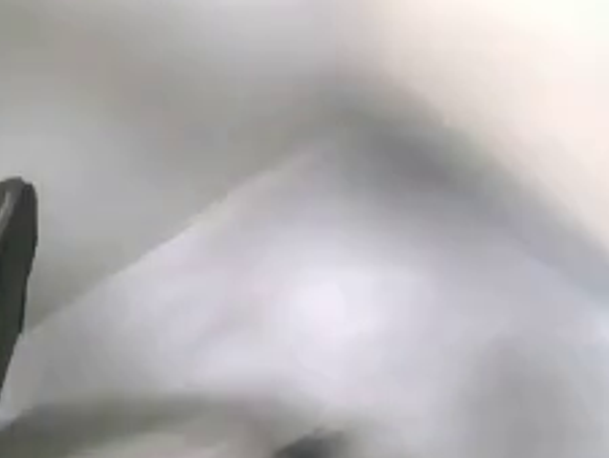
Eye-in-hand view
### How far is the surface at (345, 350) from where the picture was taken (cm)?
90.7cm

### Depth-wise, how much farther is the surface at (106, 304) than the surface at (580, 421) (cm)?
17.0cm

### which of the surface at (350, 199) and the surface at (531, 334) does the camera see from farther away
the surface at (350, 199)

